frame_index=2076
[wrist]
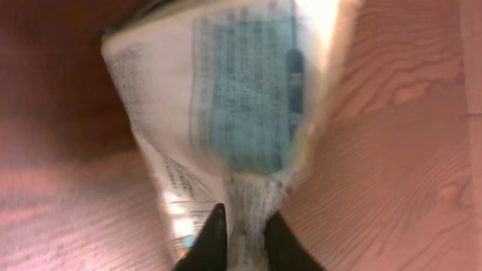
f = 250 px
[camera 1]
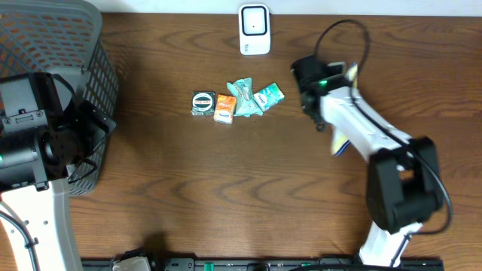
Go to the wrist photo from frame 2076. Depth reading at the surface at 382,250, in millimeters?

about 307 millimeters

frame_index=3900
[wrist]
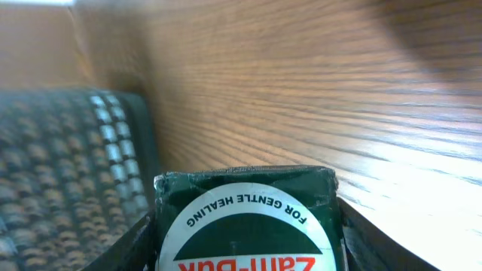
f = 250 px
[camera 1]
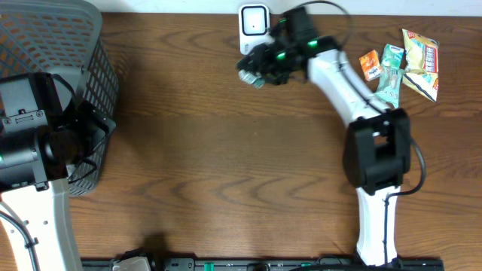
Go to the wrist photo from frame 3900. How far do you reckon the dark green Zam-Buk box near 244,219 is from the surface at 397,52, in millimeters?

about 133 millimeters

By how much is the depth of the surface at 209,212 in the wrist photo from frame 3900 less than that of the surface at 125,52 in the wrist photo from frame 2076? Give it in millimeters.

71 millimeters

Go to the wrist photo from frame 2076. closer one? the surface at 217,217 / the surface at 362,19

the surface at 217,217

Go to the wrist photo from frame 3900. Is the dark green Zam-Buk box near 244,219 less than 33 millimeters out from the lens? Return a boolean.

false

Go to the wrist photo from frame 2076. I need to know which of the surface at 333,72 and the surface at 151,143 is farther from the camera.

the surface at 333,72

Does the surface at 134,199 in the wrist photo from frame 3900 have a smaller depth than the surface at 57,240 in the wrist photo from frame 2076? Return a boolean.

false

